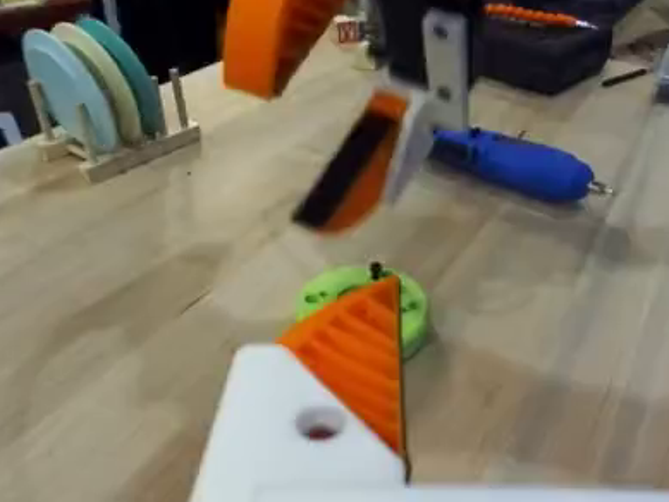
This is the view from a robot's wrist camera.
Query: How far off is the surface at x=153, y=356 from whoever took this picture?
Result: ~40.6 cm
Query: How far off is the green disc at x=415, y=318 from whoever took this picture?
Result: ~40.0 cm
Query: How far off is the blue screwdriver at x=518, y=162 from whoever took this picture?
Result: ~55.1 cm
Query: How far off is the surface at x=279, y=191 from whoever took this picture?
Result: ~57.7 cm
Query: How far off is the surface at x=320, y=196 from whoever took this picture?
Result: ~30.2 cm
